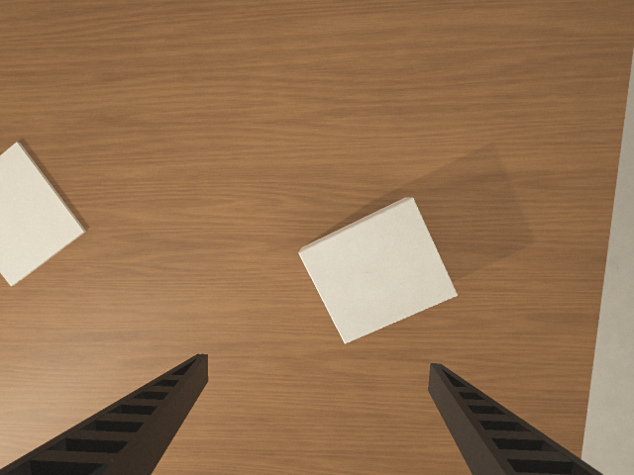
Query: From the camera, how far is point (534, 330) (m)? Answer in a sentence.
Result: The z-distance from the camera to point (534, 330) is 0.219 metres.
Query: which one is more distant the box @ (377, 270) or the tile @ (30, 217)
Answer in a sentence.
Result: Comparing the tile @ (30, 217) and the box @ (377, 270), the more distant object is the tile.
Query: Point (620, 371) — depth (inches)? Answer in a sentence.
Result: The distance from the camera to point (620, 371) is 41.2 inches.
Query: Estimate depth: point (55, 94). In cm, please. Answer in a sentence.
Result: The camera sees point (55, 94) at a depth of 21.7 centimetres.
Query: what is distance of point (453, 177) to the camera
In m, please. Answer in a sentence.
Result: Seen from the camera, point (453, 177) lies at a depth of 0.207 metres.
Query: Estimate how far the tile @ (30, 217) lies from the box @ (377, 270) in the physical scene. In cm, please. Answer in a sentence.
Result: Taking depth into account, the box @ (377, 270) and the tile @ (30, 217) are 27.7 centimetres apart.
